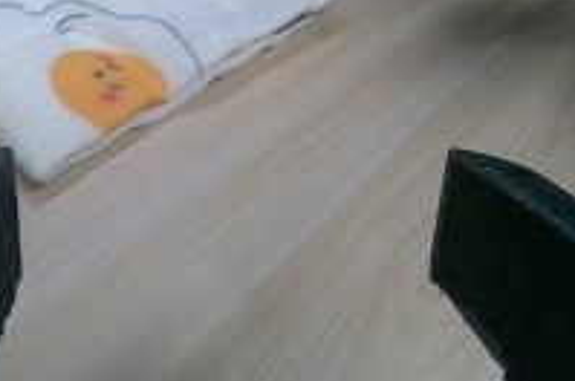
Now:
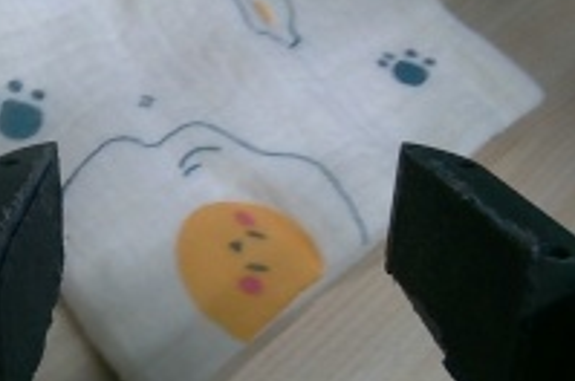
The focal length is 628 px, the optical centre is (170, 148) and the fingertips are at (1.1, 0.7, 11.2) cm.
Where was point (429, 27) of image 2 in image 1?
out of view
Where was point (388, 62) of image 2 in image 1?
out of view
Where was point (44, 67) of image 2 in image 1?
out of view
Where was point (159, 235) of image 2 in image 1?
[38, 64]
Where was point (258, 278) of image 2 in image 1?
[115, 93]
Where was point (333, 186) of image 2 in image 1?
[174, 35]
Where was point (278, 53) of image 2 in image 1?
out of view
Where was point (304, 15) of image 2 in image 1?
out of view
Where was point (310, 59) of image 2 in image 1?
out of view
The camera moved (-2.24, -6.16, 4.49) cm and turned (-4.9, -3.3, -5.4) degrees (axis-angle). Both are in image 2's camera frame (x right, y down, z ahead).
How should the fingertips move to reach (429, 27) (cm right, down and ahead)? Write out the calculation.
In image 1: out of view, so can't triangulate
Depth ≈ 19.3 cm
Right of the camera = (x - centre x) × depth / focal length = (429 - 170) × 19.3 / 628 = 8.0 cm
Down from the camera = (y - centre y) × depth / focal length = (27 - 148) × 19.3 / 628 = -3.7 cm
From the fingertips = (right, down, depth) - fingertips = (8.0, -3.7, 19.3) - (1.1, 0.7, 11.2) = (6.9, -4.4, 8.1) cm
If I closed now, would that point be between the fingertips? no
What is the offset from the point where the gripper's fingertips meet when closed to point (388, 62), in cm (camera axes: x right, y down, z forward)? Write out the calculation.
In image 1: out of view, so can't triangulate
Depth ≈ 18.6 cm
Right of the camera = (x - centre x) × depth / focal length = (388 - 170) × 18.6 / 628 = 6.5 cm
Down from the camera = (y - centre y) × depth / focal length = (62 - 148) × 18.6 / 628 = -2.5 cm
From the fingertips = (right, down, depth) - fingertips = (6.5, -2.5, 18.6) - (1.1, 0.7, 11.2) = (5.4, -3.2, 7.4) cm
If I closed now, would that point be between the fingertips? no
